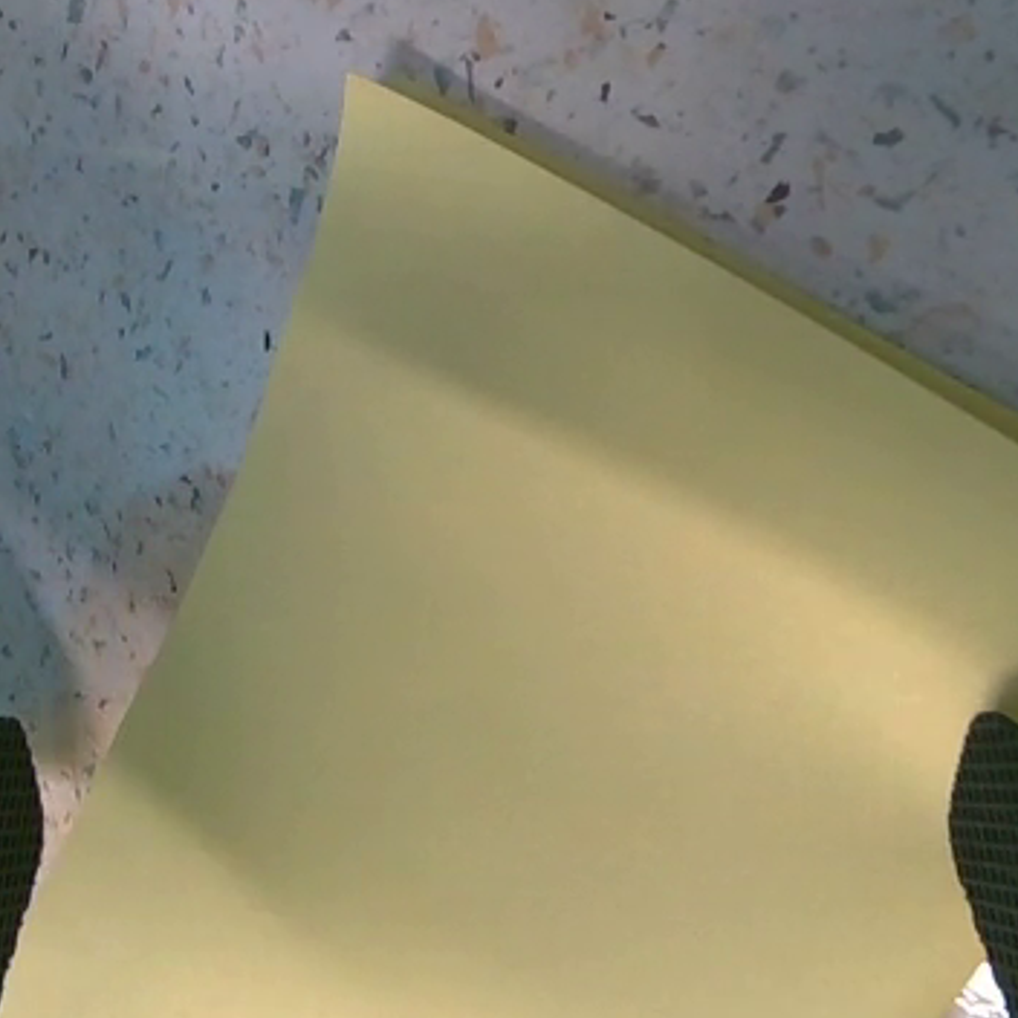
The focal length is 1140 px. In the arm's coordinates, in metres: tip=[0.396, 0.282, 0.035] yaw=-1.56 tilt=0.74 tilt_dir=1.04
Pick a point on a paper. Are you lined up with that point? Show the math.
Paper: pixel (652, 631)
Spot straight below the gripper: (652, 679)
Error right in the picture ≈ 0.000 m
Error up in the picture ≈ 0.005 m
Picture right, in the arm's axes = (cos(yaw), sin(yaw)) = (cos(-1.56), sin(-1.56)) = (0.011, -1.000)
Picture up, in the arm's axes = (-sin(yaw), cos(yaw)) = (1.000, 0.011)
Move = error right * picture right + error up * picture up = 0.000 * (0.011, -1.000) + 0.005 * (1.000, 0.011) = (0.005, 0.000) m
Goal = tip + move = (0.396, 0.282) + (0.005, 0.000) = (0.401, 0.282) m
Distance to move = sqrt(0.005^2 + 0.000^2) = 0.005 m
Lined up (within 0.02 m)? 0.005 < 0.02, so yes
